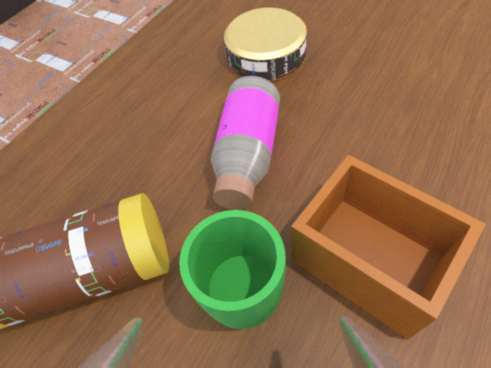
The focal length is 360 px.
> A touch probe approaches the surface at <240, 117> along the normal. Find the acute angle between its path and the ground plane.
86 deg
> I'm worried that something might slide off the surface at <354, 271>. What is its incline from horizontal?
90 deg
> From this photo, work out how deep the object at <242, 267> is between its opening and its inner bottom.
5.6 cm
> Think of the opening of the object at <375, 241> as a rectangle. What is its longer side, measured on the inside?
7.8 cm
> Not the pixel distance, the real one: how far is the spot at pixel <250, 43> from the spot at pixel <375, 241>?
22.4 cm
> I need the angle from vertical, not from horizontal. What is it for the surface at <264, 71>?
0 deg
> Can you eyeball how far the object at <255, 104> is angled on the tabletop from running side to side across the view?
81 deg
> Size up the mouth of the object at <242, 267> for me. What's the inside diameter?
5.2 cm
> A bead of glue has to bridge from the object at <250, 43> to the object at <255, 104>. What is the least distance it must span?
4.4 cm
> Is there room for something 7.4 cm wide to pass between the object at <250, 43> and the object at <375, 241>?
Yes
